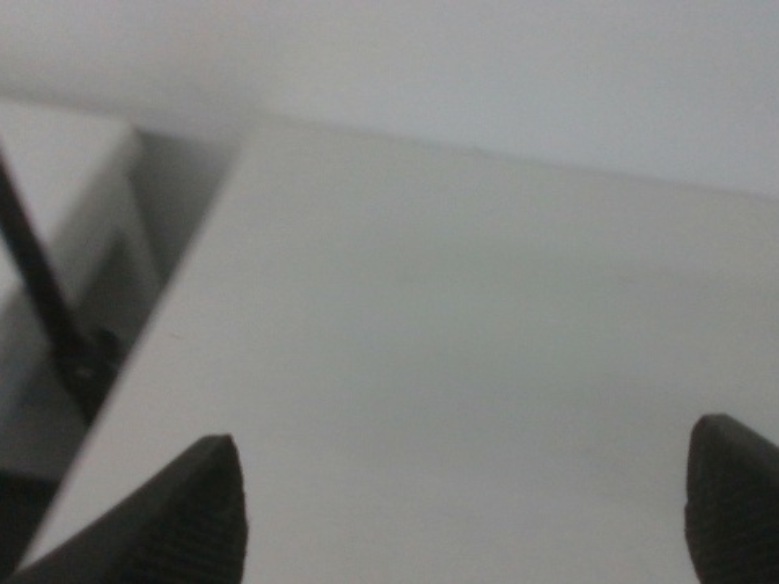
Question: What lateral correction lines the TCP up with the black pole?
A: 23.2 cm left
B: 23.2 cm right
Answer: A: 23.2 cm left

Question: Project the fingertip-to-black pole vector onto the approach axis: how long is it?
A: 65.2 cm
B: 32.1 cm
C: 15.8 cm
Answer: B: 32.1 cm

